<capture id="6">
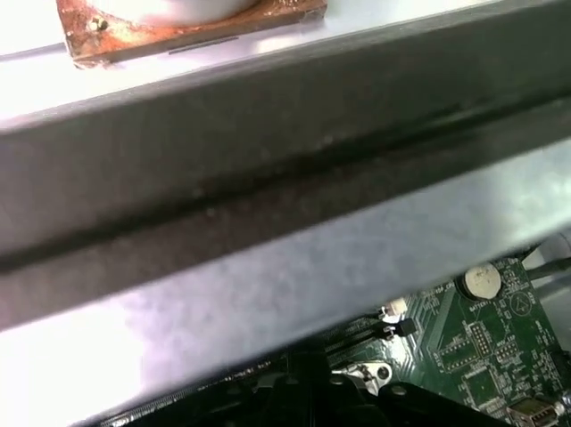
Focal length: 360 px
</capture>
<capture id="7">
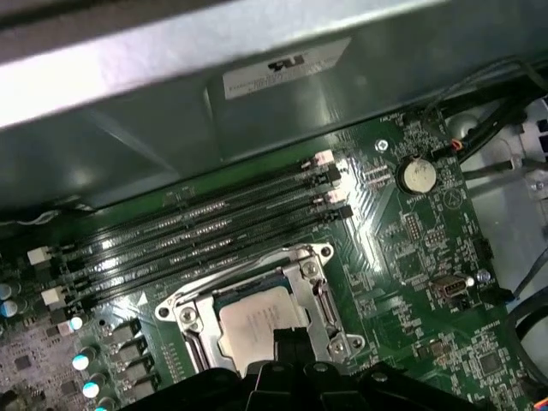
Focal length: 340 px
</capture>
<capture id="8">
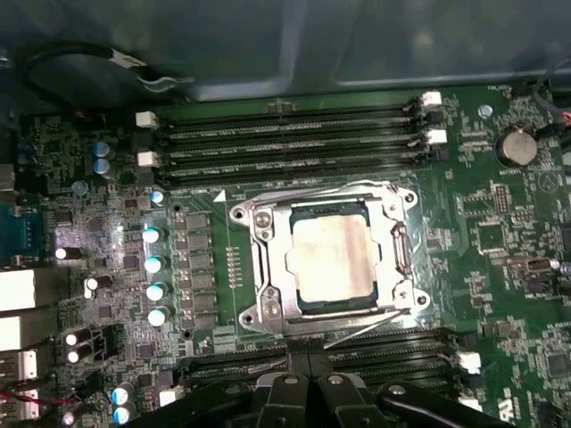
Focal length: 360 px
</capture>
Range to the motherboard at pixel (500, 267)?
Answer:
19.7 cm
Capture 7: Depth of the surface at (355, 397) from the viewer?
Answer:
8.8 cm
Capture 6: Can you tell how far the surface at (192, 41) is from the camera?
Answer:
21.0 cm
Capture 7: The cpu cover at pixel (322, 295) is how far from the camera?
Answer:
18.6 cm
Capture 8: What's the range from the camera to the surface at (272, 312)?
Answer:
18.1 cm
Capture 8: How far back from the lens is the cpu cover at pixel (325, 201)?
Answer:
18.7 cm
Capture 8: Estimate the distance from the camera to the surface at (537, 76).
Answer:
20.0 cm
